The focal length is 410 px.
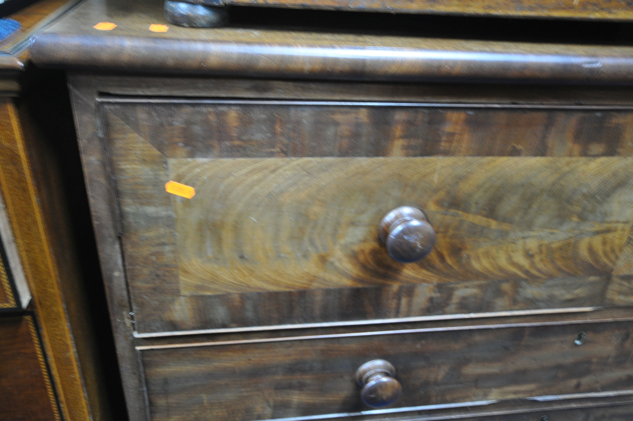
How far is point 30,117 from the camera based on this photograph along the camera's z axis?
12.9 inches

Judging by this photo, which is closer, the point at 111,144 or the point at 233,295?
the point at 111,144

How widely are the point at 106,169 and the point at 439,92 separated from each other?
0.27 m

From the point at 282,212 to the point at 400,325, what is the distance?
0.18 meters

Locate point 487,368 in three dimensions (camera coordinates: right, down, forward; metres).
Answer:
(0.19, 0.18, 0.46)

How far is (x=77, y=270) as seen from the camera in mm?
422

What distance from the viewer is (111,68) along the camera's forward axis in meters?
0.29

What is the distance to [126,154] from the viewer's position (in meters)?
0.32

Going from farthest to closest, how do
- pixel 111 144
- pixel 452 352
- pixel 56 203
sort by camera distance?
pixel 452 352
pixel 56 203
pixel 111 144

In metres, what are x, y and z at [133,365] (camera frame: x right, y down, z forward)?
(-0.18, 0.15, 0.41)

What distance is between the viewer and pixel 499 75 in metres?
0.32

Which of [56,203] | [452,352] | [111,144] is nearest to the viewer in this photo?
[111,144]

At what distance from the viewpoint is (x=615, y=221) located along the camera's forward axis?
40 centimetres

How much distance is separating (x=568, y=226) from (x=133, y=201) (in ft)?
1.29

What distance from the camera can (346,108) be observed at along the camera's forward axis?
33 centimetres

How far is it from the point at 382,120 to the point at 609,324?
0.36m

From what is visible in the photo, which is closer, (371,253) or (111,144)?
(111,144)

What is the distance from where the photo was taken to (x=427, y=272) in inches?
15.8

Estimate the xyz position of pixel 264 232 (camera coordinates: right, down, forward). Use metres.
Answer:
(-0.04, 0.02, 0.36)

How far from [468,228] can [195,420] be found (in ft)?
1.13

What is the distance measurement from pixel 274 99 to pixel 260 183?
7cm

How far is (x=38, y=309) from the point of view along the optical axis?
14.5 inches
